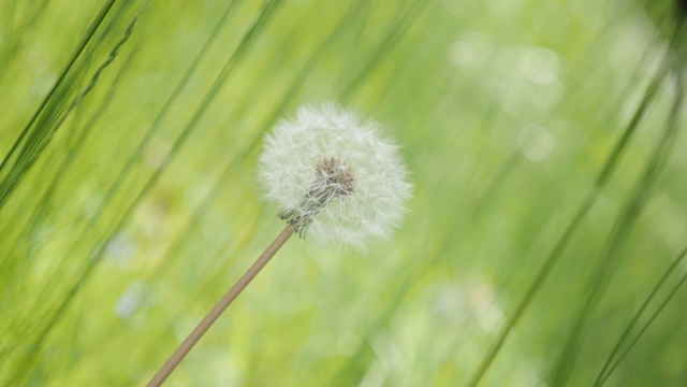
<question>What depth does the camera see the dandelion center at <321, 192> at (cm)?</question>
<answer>31.3 centimeters.</answer>
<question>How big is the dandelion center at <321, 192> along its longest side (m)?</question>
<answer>0.021 meters.</answer>
